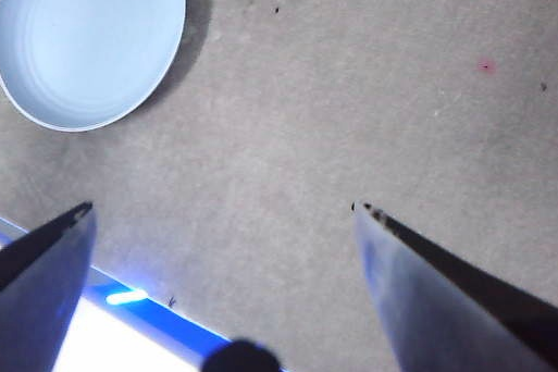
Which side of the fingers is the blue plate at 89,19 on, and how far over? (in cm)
Left: 13.3 cm.

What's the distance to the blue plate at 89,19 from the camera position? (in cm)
About 45.3 cm.

